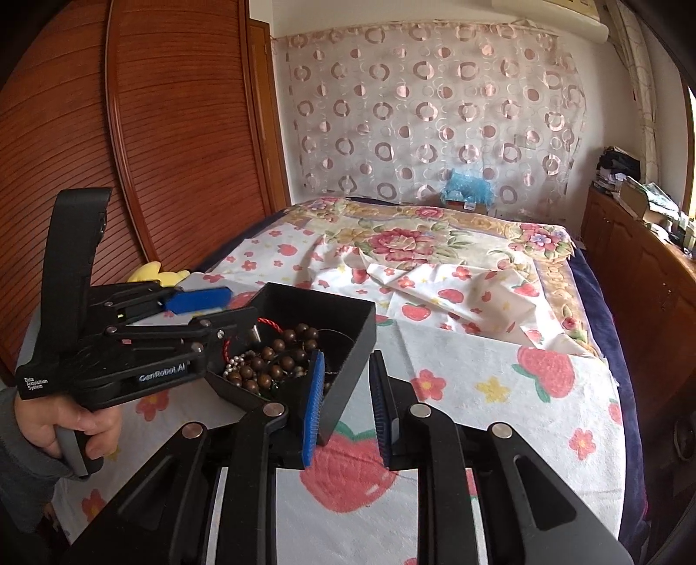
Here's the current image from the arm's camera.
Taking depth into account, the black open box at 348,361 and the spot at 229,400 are 12.8 centimetres apart.
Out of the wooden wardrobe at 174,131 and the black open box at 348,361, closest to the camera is the black open box.
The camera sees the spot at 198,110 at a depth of 76.1 centimetres.
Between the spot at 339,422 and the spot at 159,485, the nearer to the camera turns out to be the spot at 159,485.
